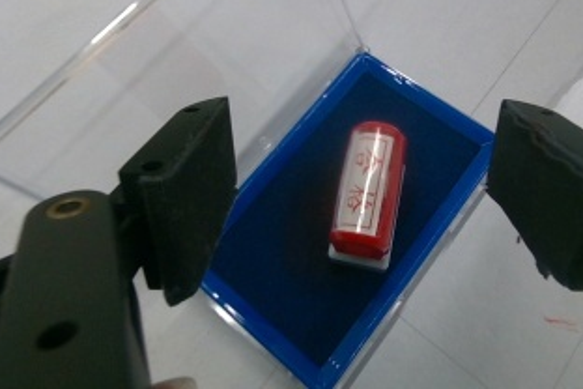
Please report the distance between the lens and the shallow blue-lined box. 16.9 centimetres.
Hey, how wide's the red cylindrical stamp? 2.2 centimetres.
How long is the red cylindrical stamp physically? 5.4 centimetres.
